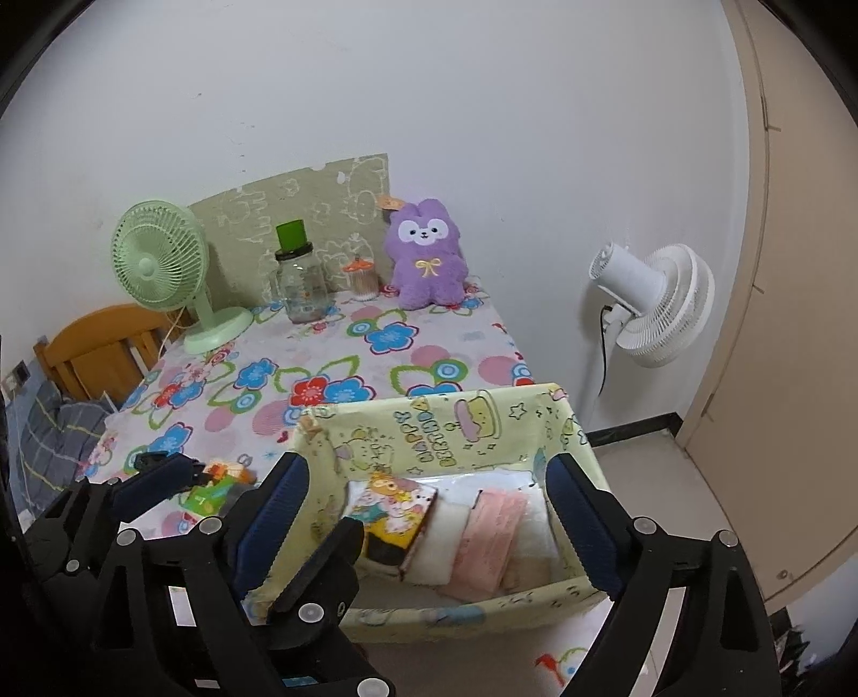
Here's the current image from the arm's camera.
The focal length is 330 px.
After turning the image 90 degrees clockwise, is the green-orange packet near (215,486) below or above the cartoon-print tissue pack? Above.
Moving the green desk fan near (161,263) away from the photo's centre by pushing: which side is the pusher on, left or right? Right.
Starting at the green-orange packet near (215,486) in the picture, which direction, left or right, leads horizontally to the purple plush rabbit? Right.
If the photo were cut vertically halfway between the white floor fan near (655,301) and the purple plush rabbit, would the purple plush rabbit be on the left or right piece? Left.
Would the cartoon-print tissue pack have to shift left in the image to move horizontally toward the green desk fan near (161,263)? Yes.
